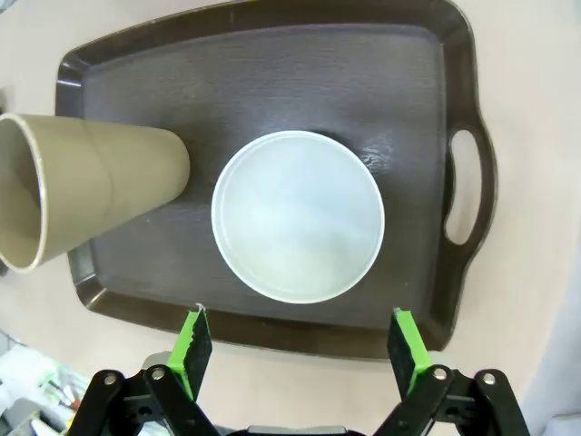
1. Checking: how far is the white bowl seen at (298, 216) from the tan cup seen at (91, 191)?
6.1 in
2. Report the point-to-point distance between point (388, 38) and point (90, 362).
20.9 in
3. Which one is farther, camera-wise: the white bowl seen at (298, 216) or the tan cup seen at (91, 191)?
the white bowl
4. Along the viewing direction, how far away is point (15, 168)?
6.2 in
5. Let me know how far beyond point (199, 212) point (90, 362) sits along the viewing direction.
4.2 in
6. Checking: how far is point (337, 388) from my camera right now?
11.9 in
